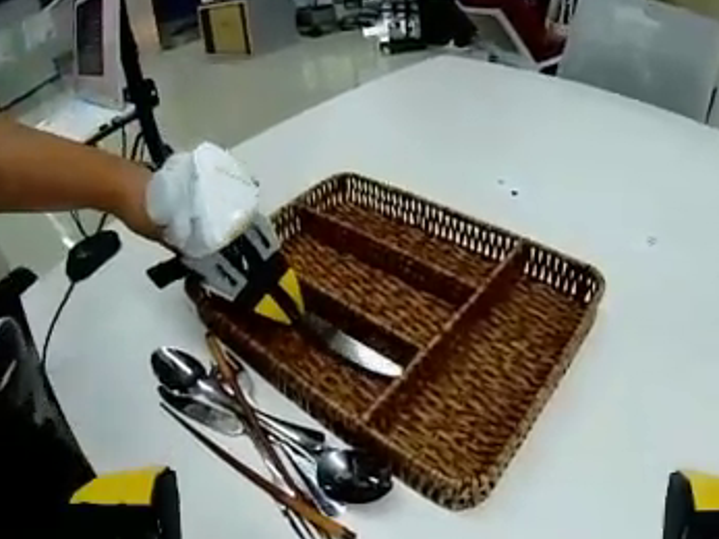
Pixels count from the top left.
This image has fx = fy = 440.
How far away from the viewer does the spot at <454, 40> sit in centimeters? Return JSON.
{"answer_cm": 416.4}
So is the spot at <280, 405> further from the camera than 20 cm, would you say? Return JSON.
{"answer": true}
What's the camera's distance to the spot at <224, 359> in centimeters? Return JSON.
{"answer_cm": 39.6}
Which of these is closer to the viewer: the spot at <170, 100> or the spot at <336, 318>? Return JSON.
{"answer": "spot at <336, 318>"}
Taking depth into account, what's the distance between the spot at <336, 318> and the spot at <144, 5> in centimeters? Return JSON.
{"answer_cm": 696.0}
